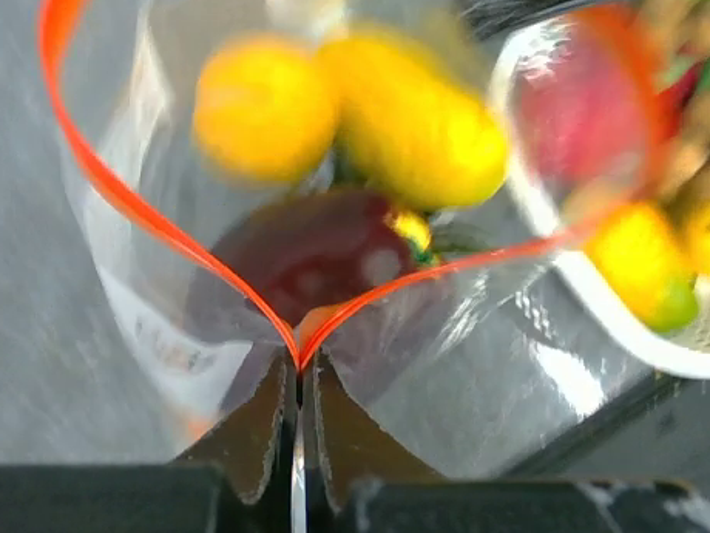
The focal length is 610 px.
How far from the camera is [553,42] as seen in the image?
37.1cm

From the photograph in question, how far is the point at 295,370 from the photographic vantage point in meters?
0.128

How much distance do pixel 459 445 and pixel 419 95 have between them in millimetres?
278

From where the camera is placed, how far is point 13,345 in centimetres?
41.5

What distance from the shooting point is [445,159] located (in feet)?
0.723

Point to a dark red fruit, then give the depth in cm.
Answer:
[323, 255], 19.0 cm

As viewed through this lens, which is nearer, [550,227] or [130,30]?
[550,227]

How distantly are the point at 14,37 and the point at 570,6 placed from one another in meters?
0.418

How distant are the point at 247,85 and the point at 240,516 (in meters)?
0.204

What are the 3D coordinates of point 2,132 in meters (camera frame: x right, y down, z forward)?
(-0.262, -0.100, 0.430)

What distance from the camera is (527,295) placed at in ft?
1.439

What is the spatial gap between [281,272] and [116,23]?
0.342 metres

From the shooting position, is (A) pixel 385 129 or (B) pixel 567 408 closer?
(A) pixel 385 129

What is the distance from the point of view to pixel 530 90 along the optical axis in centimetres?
37.8

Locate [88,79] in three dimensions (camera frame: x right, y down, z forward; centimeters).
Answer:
(-19.7, -13.8, 43.5)

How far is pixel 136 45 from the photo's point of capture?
0.437 meters

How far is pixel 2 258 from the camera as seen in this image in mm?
421

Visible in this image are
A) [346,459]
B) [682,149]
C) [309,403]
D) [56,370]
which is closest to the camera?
[346,459]
